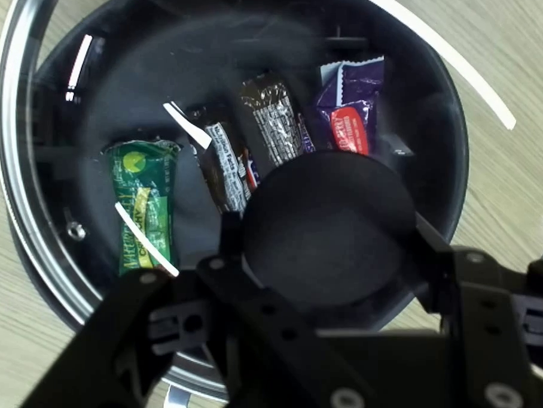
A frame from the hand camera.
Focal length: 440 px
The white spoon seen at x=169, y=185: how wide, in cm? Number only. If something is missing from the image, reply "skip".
skip

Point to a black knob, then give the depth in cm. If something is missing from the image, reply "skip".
x=328, y=227, 14.6 centimetres

